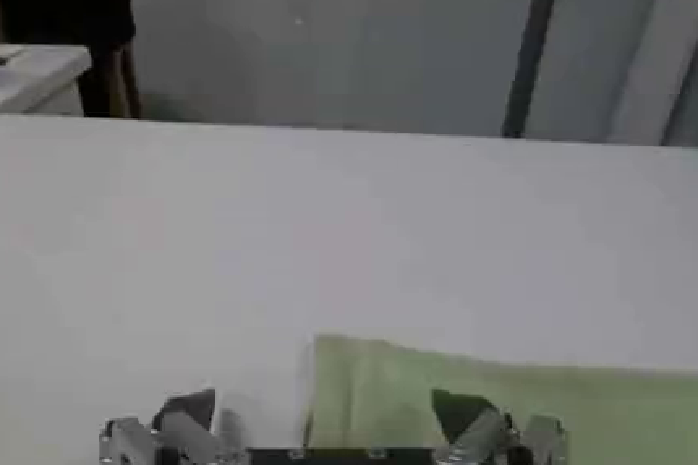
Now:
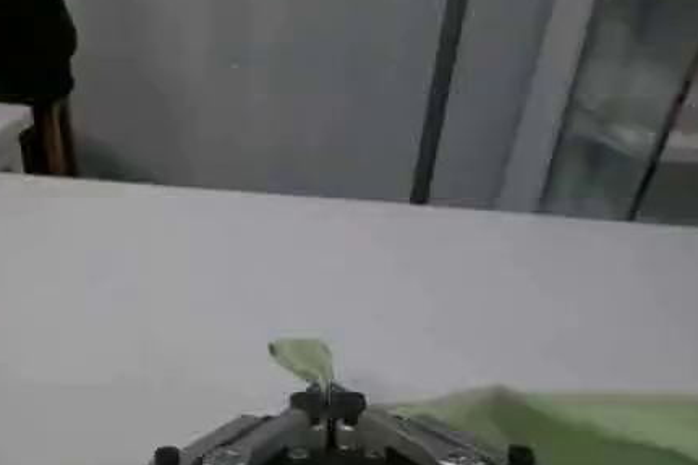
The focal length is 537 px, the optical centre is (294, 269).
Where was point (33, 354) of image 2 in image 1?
[76, 336]
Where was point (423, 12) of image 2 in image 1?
out of view
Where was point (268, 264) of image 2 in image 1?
[371, 217]
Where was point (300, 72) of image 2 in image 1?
[378, 6]
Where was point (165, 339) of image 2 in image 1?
[246, 317]
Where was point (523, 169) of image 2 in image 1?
[638, 108]
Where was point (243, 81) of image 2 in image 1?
[315, 20]
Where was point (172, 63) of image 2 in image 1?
[238, 4]
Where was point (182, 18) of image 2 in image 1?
out of view
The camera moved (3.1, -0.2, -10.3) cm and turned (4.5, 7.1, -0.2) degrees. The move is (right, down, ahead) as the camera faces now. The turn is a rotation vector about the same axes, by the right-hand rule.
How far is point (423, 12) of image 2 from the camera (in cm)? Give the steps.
Match in image 1: out of view, so can't triangulate
Depth ≈ 164.3 cm
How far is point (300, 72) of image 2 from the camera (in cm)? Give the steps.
Match in image 1: (378, 6)
Lens distortion: small
Without the rotation = (378, 6) rotated by (-4.5, -7.1, 0.2) degrees = (310, 59)
Parallax in y = 59 - 72 = -13 px
Pixels from centre = 59 - 269 = -210 px
Depth = (focal length × move down - pixels from centre × move ahead) / parallax = (537 × (-0.2) - (-210) × (-10.3)) / (-13) = (-107.4 - 2163) / (-13) = -2270.4 / (-13) = 174.6 cm
